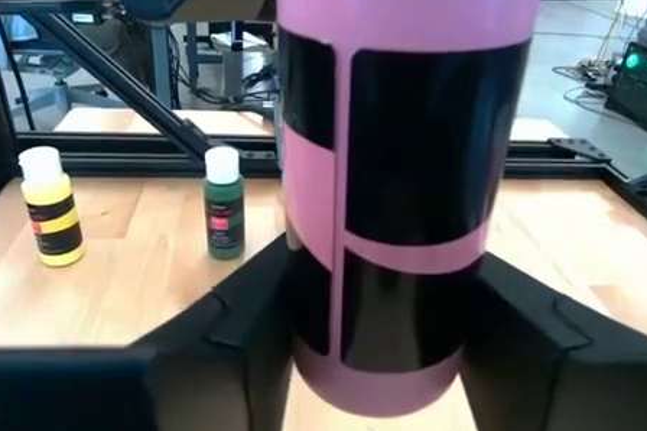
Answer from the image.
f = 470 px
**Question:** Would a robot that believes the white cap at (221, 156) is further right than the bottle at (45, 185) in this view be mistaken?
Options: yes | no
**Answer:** no

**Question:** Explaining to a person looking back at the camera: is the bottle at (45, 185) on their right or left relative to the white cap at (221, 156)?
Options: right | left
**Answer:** right

